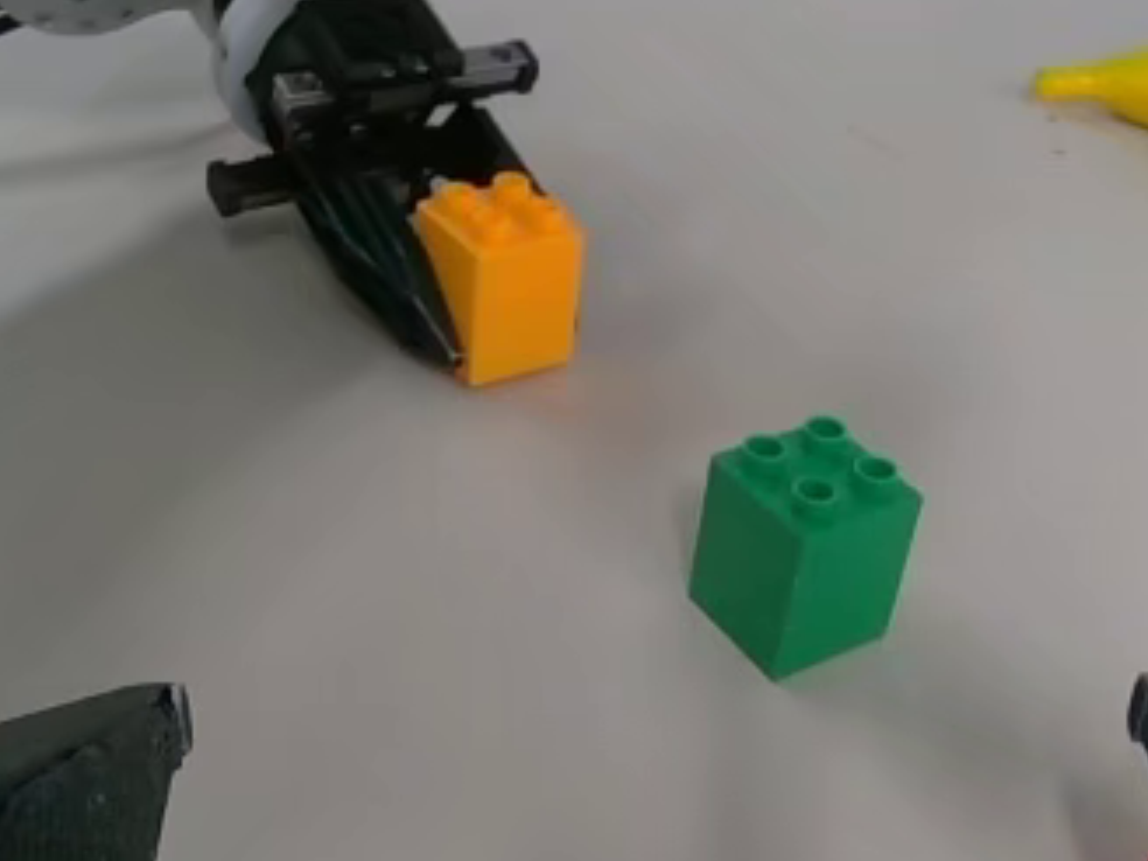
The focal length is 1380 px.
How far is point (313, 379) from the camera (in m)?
0.369
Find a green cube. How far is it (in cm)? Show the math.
Pixel: (806, 519)
Edge pixels: (766, 672), (834, 418)
Size in the image = √((834 − 766)² + (672 − 418)²) = 263 px
Real size ≈ 5.5 cm
Distance = focal length × real size / size in the image = 1380 × 5.5 / 263 = 28.9 cm
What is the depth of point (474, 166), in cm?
38.9
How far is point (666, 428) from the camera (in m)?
0.365
